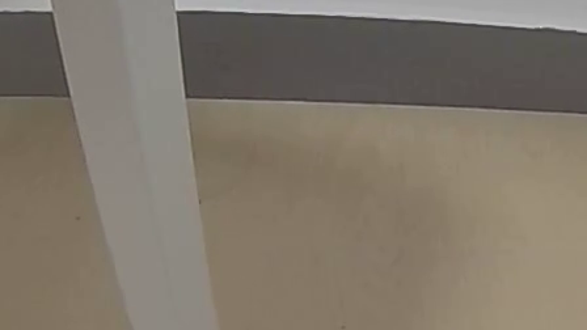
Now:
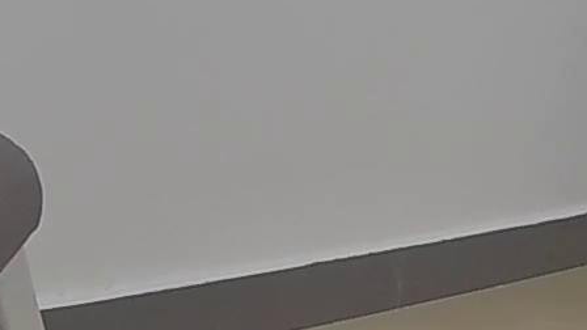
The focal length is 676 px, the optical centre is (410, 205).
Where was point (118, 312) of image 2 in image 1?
[296, 29]
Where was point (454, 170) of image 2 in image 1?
out of view
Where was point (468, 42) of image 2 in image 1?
out of view
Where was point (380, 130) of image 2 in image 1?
out of view
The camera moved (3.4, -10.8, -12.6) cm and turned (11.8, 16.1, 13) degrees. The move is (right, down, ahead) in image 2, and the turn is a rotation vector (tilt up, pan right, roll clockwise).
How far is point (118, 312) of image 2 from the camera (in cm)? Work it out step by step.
Match in image 1: (296, 29)
Lens distortion: too large to triangulate
Estimated depth: about 69.9 cm
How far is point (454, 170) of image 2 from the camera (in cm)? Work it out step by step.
Match in image 1: out of view, so can't triangulate
Estimated depth: about 80.8 cm
